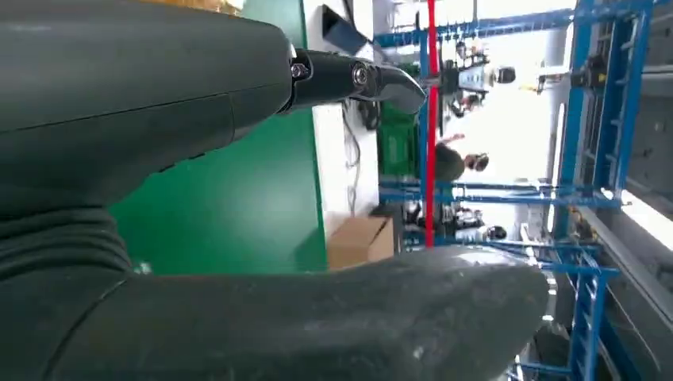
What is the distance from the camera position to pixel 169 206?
364 millimetres

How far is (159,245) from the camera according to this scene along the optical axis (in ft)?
1.16

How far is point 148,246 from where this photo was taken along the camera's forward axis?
0.34 meters

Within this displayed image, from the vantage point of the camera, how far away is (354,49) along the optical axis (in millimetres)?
958

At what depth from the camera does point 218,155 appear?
439 millimetres
